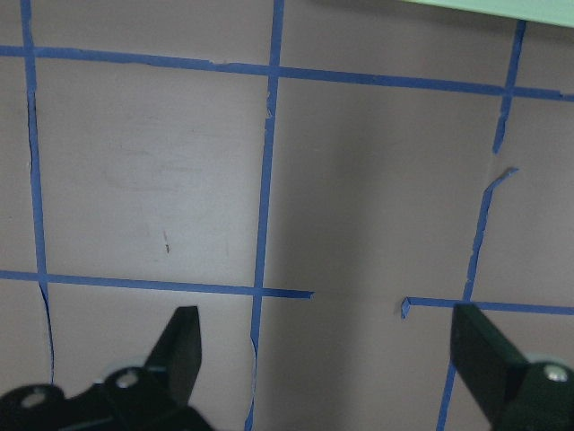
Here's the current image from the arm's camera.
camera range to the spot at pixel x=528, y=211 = 45.5 cm.
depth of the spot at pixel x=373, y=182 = 44.4 cm.
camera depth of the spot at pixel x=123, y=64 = 40.8 cm.
